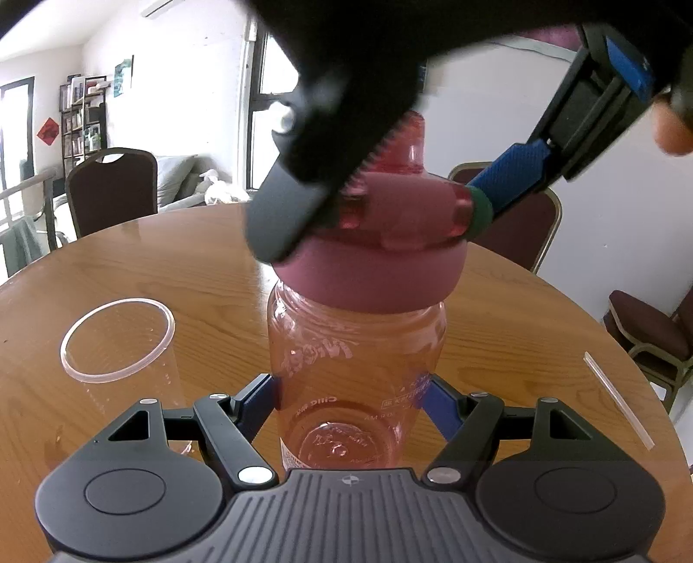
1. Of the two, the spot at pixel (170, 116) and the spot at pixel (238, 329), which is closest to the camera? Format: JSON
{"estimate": "spot at pixel (238, 329)"}
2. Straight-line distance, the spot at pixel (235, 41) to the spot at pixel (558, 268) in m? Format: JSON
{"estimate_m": 2.18}
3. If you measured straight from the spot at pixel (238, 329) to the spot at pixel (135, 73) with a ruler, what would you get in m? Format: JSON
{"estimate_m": 3.19}
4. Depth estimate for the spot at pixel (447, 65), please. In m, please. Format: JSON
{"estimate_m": 1.01}
